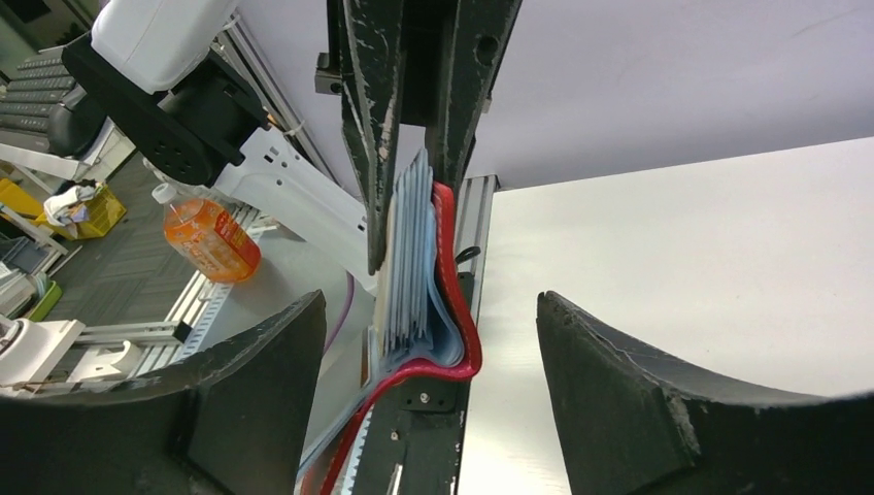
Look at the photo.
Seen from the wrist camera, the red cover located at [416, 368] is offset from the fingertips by 0.4cm left.
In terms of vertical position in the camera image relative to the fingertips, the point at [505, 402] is further down.
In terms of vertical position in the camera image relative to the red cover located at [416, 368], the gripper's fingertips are further up.
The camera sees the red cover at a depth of 13.6cm.
